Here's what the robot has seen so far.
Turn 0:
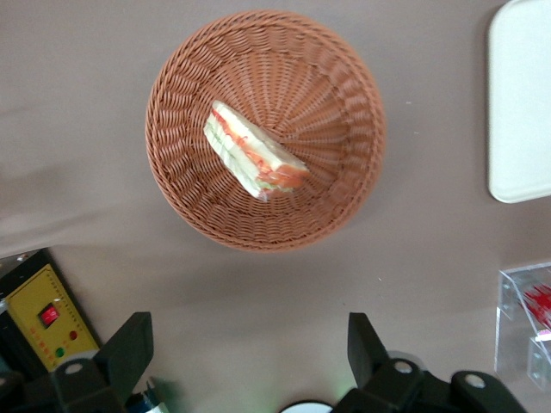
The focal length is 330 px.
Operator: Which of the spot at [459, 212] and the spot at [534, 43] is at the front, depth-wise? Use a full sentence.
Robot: Between the spot at [459, 212] and the spot at [534, 43], the lens is nearest to the spot at [534, 43].
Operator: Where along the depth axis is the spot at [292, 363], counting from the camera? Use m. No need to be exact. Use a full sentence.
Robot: The z-distance from the camera to the spot at [292, 363] is 0.61 m.
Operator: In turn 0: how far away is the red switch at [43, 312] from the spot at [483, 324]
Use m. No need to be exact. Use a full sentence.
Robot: The Euclidean distance from the spot at [483, 324] to the red switch at [43, 312] measures 0.71 m.
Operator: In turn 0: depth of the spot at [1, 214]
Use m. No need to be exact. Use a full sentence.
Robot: The camera's distance to the spot at [1, 214] comes out to 0.50 m.
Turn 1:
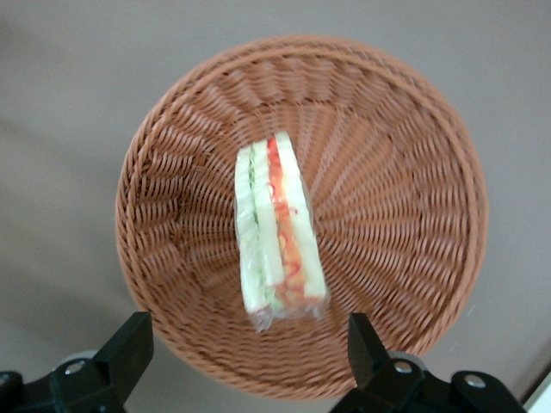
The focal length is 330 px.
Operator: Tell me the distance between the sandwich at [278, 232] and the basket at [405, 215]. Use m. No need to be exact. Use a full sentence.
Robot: The real-world distance between the sandwich at [278, 232] and the basket at [405, 215] is approximately 0.14 m.
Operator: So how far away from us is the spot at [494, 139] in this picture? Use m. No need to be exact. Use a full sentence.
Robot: Measured from the camera, the spot at [494, 139] is 0.30 m away.
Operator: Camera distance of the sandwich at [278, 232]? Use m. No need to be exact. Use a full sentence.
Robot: The estimated depth of the sandwich at [278, 232] from the camera is 0.21 m.
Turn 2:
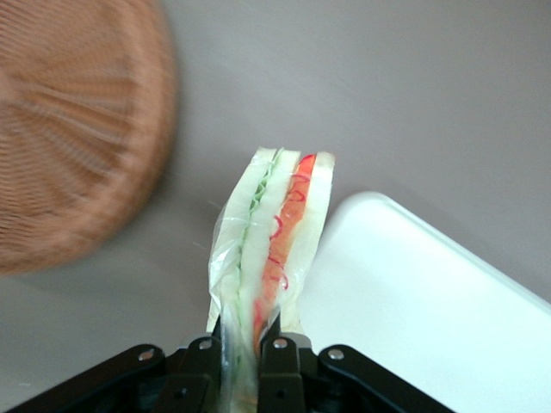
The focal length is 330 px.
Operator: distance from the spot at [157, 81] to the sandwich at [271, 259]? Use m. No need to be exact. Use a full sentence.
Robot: Going straight from the spot at [157, 81] to the sandwich at [271, 259] covers 0.17 m.
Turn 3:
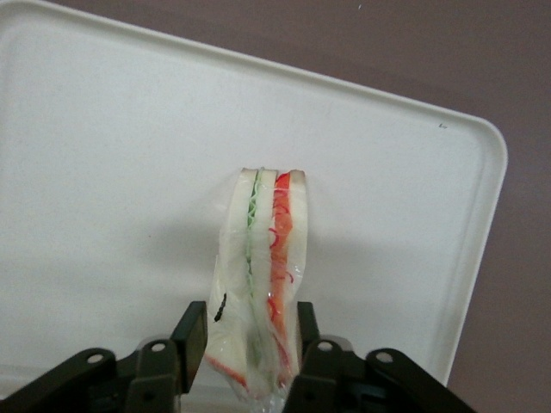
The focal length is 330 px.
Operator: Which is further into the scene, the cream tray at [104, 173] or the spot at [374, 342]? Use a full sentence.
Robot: Of the pair the cream tray at [104, 173] and the spot at [374, 342], the one farther out is the spot at [374, 342].
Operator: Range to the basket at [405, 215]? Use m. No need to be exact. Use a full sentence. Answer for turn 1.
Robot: Measured from the camera, the basket at [405, 215] is 0.30 m away.
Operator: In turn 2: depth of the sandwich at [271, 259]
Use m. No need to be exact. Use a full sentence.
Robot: Measured from the camera, the sandwich at [271, 259] is 0.14 m away.
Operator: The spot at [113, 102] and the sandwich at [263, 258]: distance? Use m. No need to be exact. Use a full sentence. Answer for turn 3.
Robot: The estimated distance from the sandwich at [263, 258] to the spot at [113, 102] is 0.15 m.
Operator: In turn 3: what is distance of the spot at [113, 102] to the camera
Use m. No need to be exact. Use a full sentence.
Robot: The spot at [113, 102] sits 0.23 m from the camera.
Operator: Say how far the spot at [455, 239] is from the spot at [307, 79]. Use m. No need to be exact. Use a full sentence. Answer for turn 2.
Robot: Measured in 3D, the distance from the spot at [455, 239] to the spot at [307, 79] is 0.21 m.
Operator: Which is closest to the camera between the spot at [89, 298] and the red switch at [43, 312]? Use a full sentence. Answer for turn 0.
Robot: Between the spot at [89, 298] and the red switch at [43, 312], the one that comes first in depth is the red switch at [43, 312].
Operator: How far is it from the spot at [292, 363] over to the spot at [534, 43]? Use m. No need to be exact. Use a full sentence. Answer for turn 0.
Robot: As the crow flies, the spot at [292, 363] to the spot at [534, 43] is 0.60 m.
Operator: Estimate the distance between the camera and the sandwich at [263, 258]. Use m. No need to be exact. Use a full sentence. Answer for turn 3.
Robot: Seen from the camera, the sandwich at [263, 258] lies at a depth of 0.20 m.
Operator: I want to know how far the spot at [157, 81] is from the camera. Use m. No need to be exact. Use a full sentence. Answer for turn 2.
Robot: The camera is separated from the spot at [157, 81] by 0.24 m.
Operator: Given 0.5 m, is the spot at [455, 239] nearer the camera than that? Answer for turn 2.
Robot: yes
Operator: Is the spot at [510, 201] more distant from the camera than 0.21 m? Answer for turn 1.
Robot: yes
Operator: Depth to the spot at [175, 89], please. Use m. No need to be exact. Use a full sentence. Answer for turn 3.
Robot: The range from the camera to the spot at [175, 89] is 0.23 m.
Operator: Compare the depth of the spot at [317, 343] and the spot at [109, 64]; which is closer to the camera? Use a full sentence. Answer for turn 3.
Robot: Comparing the spot at [317, 343] with the spot at [109, 64], the nearer to the camera is the spot at [317, 343].
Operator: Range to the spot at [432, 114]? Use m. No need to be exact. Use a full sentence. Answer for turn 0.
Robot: Relative to the camera, the spot at [432, 114] sits at a depth of 0.45 m.
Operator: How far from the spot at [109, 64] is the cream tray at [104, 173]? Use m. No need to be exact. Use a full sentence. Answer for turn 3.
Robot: A string stretched from the cream tray at [104, 173] to the spot at [109, 64] would measure 0.07 m.
